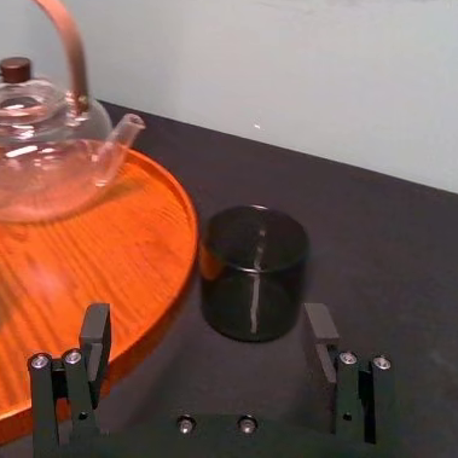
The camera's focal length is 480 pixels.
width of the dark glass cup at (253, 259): 6.1 cm
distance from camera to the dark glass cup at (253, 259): 33.3 cm
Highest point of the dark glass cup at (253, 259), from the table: 5.7 cm
